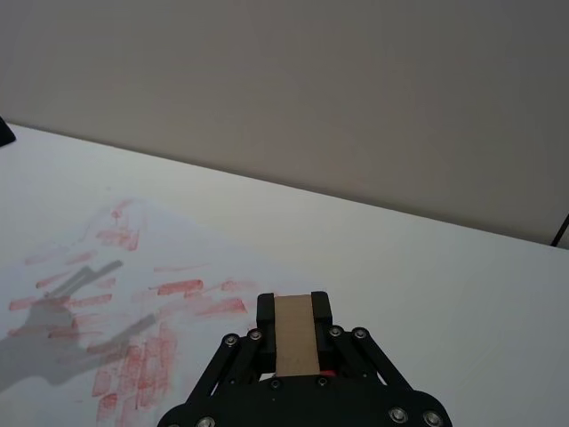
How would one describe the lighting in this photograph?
Dim and uneven, with shadows
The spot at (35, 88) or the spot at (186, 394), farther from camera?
spot at (35, 88)
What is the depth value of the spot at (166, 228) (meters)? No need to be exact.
0.40
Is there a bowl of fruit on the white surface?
No, there is no bowl of fruit on the surface.
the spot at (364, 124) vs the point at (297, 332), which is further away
spot at (364, 124)
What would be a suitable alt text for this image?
A black robotic gripper with a tan block between its jaws is positioned over a white surface with reddish marks.
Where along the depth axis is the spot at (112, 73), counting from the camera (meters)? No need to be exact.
0.49
